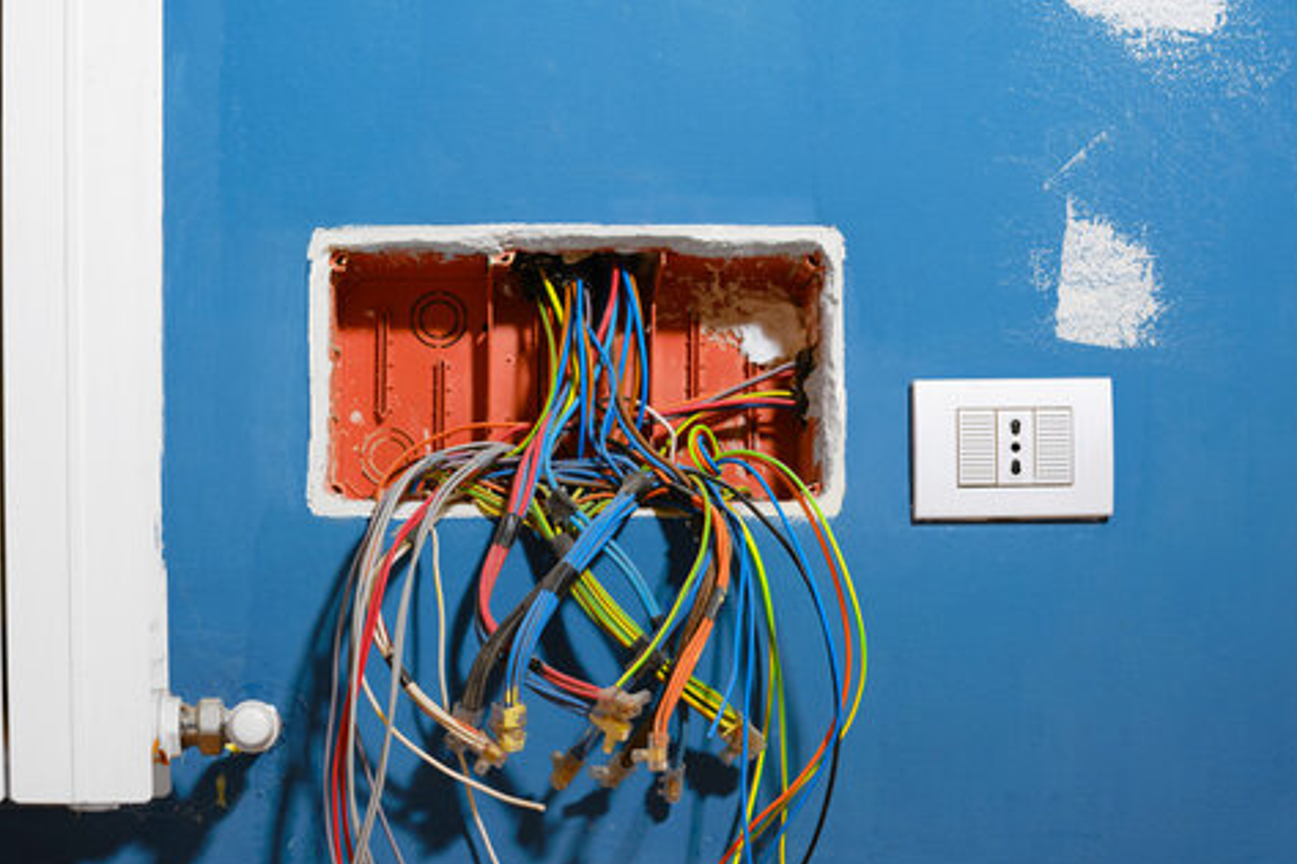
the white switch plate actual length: 115 millimeters.
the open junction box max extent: 320 millimeters.
